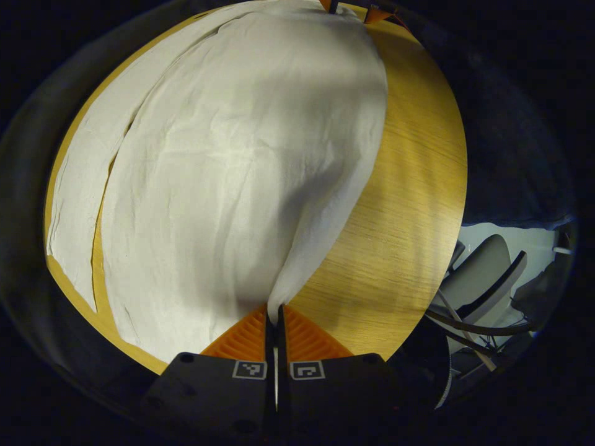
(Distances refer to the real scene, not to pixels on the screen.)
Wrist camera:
How far from the spot at pixel column 276, row 311 is the spot at pixel column 290, row 348? Round it.

about 5 centimeters

How far from the spot at pixel column 320, row 103 is the spot at pixel column 165, row 277? Round it.

about 21 centimeters

How far from the spot at pixel column 369, row 148 is the spot at pixel column 245, row 329? Round it.

about 16 centimeters

What's the camera's distance to the spot at pixel column 320, row 103? Round it.

about 13 centimeters

Hey, which is nearer the camera, the spot at pixel column 290, row 348 or the spot at pixel column 369, row 148?

the spot at pixel column 290, row 348

Relative to the camera, is the spot at pixel column 245, row 329 nearer than the spot at pixel column 165, row 277?

yes

What's the depth to the spot at pixel column 276, row 311? Round it.

about 13 centimeters

What's the range from the camera to the spot at pixel column 119, row 193? Round it.

about 14 centimeters

